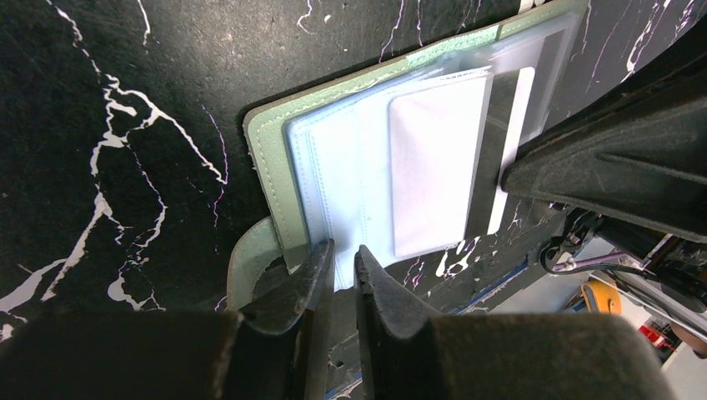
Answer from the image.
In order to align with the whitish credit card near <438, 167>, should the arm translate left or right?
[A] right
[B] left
A
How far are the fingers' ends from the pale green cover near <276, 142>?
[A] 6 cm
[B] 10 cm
A
